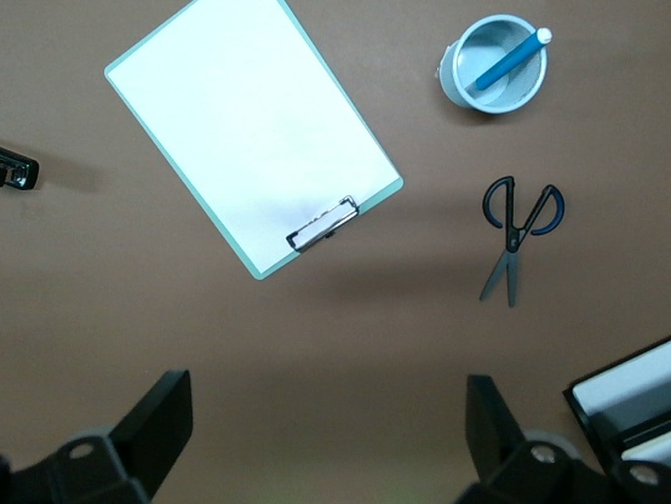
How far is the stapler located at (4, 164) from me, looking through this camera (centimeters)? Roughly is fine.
Roughly 55 centimeters.
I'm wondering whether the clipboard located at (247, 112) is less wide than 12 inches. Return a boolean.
True
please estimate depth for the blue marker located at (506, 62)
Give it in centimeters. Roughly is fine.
It's roughly 46 centimeters from the lens.
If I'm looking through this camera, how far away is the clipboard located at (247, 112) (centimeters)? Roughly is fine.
Roughly 55 centimeters from the viewpoint.
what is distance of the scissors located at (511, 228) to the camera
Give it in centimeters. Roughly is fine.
Estimated at 57 centimeters.
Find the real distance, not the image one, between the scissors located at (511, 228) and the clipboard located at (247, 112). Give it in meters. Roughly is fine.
~0.35 meters
